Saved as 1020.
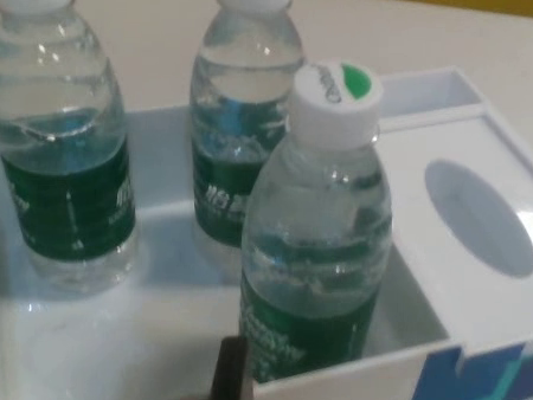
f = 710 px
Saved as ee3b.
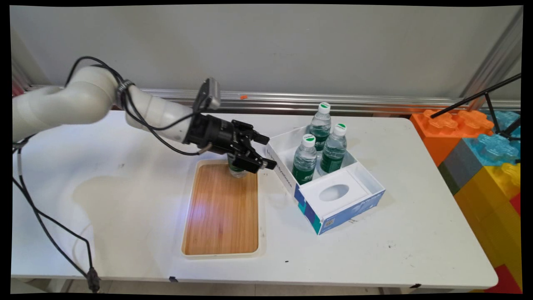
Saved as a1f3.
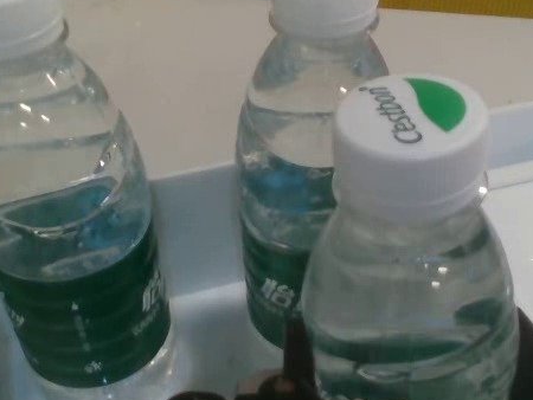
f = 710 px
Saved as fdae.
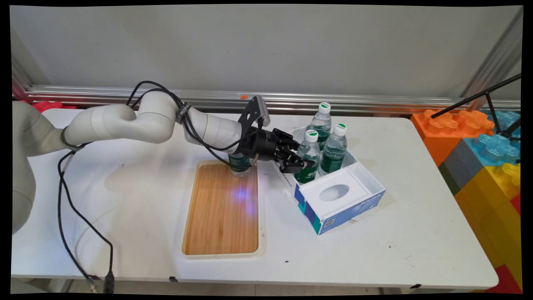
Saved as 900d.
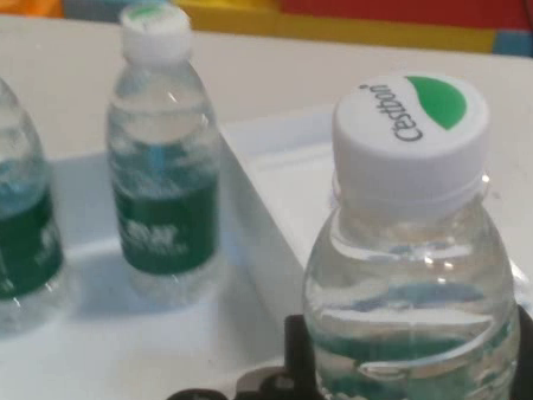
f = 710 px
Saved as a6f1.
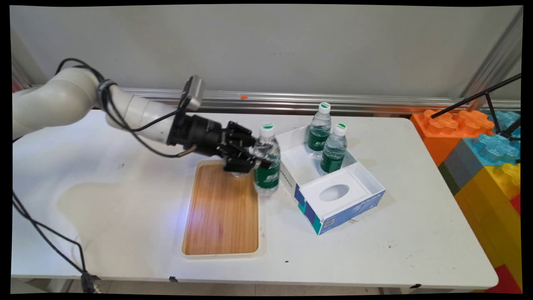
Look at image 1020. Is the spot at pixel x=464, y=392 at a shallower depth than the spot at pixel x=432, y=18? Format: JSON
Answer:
{"result": true}
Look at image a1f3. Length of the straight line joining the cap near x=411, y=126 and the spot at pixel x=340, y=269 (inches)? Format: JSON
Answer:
{"result_in": 1.4}
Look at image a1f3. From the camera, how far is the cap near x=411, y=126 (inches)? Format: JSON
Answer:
{"result_in": 5.5}
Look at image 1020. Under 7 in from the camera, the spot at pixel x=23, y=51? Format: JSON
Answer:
{"result": false}
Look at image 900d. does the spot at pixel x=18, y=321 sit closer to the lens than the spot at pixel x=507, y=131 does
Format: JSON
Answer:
{"result": true}
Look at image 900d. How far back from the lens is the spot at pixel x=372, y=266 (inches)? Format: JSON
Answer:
{"result_in": 5.9}
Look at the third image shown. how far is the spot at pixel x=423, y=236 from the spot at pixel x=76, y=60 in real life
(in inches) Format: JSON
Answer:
{"result_in": 5.2}
